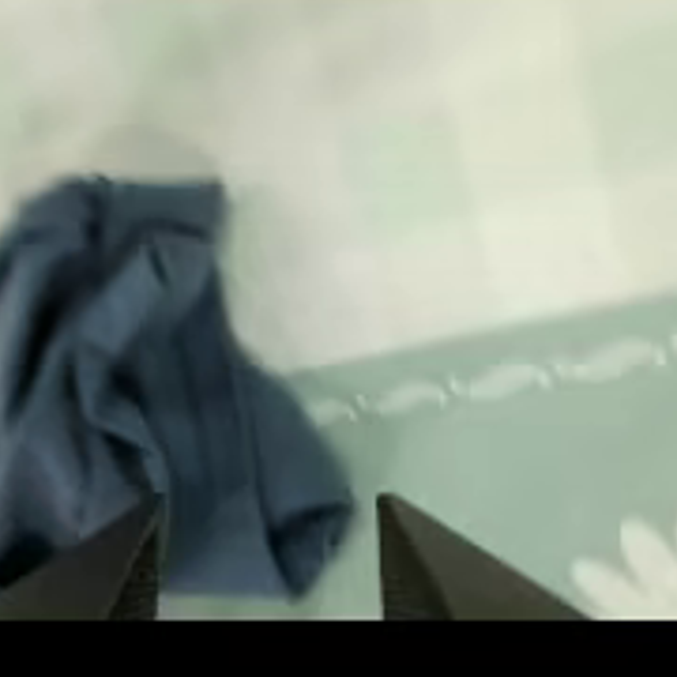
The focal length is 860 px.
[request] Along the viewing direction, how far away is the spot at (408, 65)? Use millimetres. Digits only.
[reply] 285
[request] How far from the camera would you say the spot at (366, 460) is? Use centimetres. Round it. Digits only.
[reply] 32
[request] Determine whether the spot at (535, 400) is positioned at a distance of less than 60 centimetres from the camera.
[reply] yes
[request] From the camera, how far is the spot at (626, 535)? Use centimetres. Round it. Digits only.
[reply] 29
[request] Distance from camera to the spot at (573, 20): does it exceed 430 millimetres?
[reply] no
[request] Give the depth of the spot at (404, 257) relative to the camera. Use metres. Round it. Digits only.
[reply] 0.30
